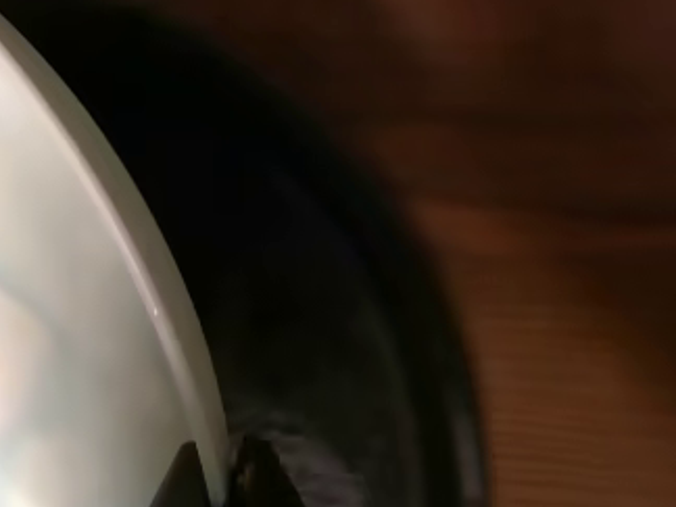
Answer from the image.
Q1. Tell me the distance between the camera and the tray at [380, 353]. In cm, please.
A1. 23.9

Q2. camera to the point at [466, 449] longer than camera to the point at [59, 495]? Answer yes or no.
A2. yes

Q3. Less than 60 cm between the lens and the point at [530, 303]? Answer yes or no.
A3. yes

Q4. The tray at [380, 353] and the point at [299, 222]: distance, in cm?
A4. 5.3

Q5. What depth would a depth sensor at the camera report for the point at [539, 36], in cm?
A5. 26.2

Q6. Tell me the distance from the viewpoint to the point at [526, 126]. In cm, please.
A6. 25.8

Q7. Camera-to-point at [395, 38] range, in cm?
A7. 25.6

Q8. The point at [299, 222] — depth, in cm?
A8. 23.6

